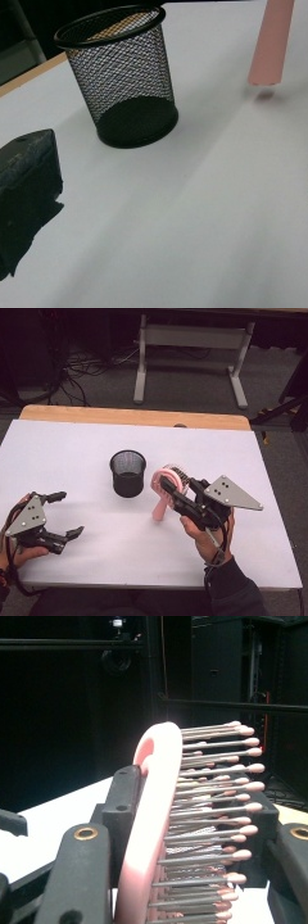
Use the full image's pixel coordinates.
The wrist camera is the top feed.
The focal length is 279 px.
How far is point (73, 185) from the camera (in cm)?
22.9
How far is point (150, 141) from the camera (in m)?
0.25
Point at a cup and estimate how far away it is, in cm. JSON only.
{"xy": [120, 77], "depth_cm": 21.7}
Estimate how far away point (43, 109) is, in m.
0.34
